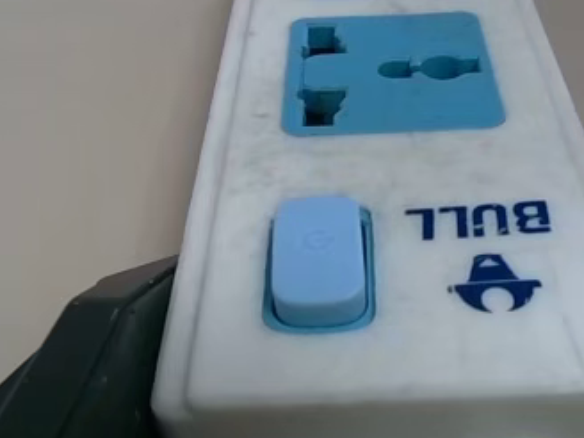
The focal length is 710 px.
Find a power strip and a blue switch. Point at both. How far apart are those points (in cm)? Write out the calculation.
Power strip: pixel (412, 324), depth ≈ 7.6 cm
Blue switch: pixel (317, 271), depth ≈ 7.6 cm
Gap across the image ≈ 1.2 cm
Depth gap = 7.6 - 7.6 = 0.0 cm
Total distance = √(gap across the image² + depth gap²) = √(1.2² + 0.0²) = 1.2 cm
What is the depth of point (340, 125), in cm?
10.1
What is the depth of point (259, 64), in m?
0.113
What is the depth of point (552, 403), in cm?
7.2
